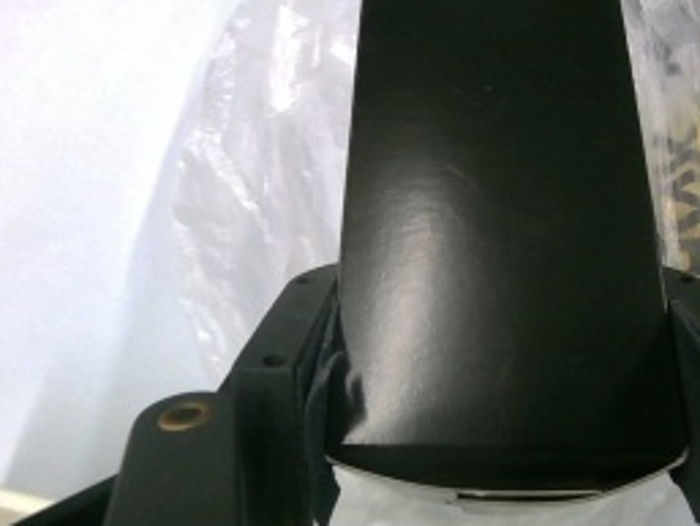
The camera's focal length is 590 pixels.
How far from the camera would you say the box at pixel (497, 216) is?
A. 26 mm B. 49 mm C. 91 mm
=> C. 91 mm
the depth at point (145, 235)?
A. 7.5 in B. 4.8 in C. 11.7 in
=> C. 11.7 in
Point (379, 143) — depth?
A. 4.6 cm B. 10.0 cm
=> B. 10.0 cm
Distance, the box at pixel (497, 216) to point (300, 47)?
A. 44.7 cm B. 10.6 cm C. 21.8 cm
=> C. 21.8 cm
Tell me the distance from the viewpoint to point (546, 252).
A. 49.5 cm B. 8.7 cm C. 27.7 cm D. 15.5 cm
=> B. 8.7 cm
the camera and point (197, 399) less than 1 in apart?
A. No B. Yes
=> A. No
